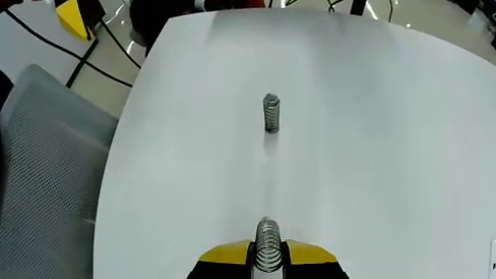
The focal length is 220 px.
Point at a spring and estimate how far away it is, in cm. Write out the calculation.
Location: (267, 236)
Edges: (255, 244), (281, 244)
Span in pixels = 281 − 255 = 26 px
Real span ≈ 1.4 cm
Distance = focal length × real span / span in pixels = 220 × 1.4 / 26 = 11.8 cm
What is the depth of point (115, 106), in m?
1.284
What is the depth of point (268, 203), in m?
0.212
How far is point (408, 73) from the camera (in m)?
0.282
